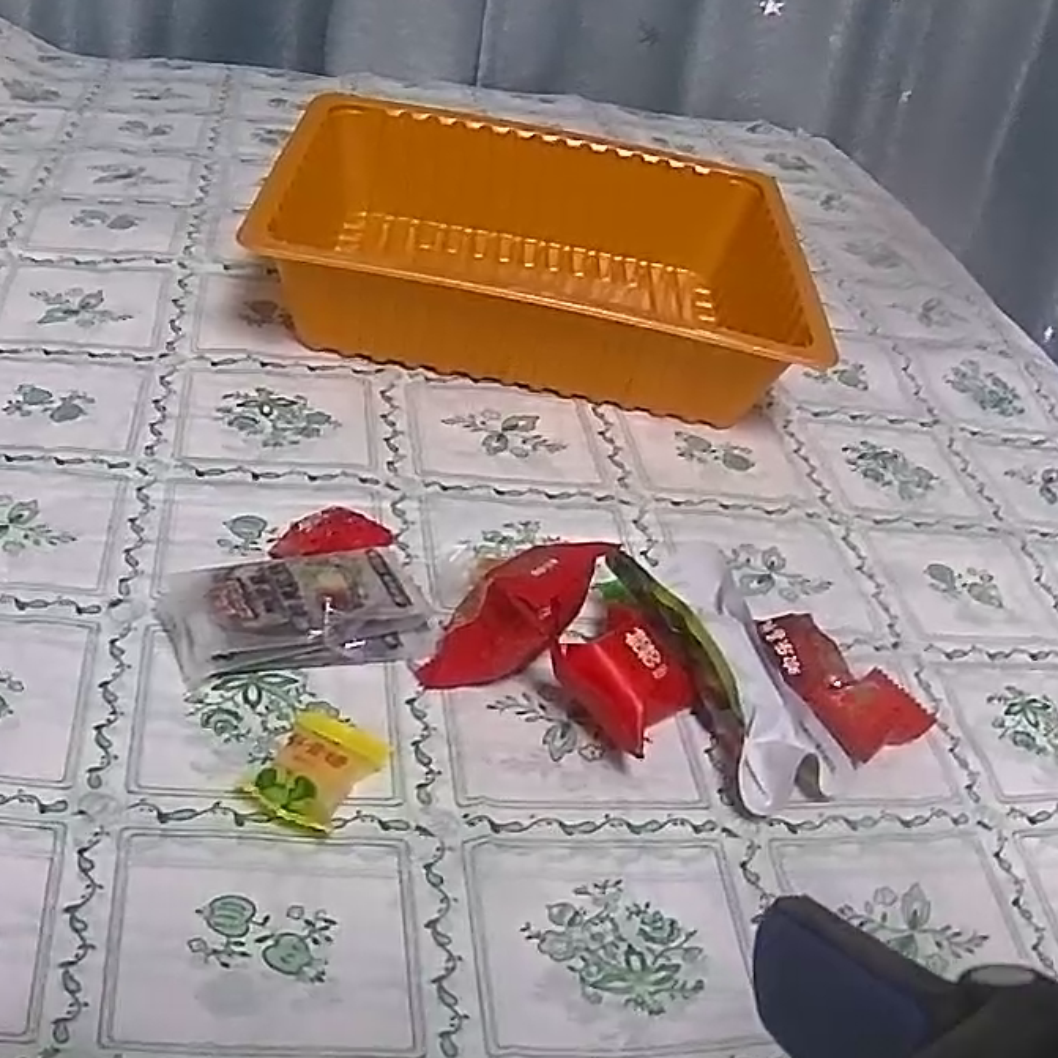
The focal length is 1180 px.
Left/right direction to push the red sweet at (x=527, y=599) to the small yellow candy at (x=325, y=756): left.
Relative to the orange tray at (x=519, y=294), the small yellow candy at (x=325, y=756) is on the left in the image.
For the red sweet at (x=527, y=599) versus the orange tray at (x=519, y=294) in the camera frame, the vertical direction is down.
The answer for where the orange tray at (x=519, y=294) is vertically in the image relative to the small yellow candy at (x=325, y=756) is up.
